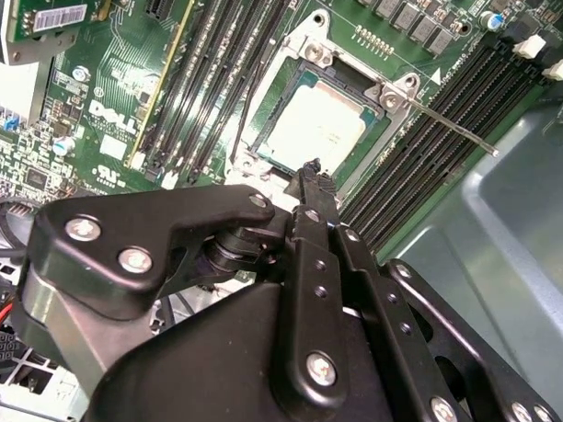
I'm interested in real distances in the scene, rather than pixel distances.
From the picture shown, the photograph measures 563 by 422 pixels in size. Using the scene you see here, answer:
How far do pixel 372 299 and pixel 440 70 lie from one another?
141mm

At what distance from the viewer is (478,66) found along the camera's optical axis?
0.584 feet

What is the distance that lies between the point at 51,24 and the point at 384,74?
145 millimetres

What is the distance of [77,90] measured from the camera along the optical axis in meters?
0.19

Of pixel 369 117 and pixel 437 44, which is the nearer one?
pixel 437 44

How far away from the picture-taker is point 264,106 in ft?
0.63

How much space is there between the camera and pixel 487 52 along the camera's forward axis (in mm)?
172

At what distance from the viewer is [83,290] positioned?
6.5cm

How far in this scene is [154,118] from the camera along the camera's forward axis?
0.19 metres

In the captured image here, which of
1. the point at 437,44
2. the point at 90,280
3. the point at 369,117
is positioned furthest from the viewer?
the point at 369,117

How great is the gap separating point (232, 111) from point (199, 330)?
0.15 meters

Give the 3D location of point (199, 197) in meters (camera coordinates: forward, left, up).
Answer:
(0.100, 0.023, 0.004)

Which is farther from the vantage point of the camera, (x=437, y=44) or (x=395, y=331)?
(x=437, y=44)

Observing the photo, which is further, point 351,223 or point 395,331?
point 351,223

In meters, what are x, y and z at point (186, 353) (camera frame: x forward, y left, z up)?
(0.061, 0.016, -0.024)

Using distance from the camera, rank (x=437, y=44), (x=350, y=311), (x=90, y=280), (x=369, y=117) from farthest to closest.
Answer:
(x=369, y=117) → (x=437, y=44) → (x=350, y=311) → (x=90, y=280)

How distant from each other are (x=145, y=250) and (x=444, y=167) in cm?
18.5

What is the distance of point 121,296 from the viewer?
64mm

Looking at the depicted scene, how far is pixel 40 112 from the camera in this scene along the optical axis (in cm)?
19.8

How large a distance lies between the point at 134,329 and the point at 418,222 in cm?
19.9

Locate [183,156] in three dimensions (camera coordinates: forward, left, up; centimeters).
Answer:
(20.7, 5.6, 3.1)

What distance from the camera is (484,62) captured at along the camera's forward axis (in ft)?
0.58

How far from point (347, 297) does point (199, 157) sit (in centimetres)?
13.5
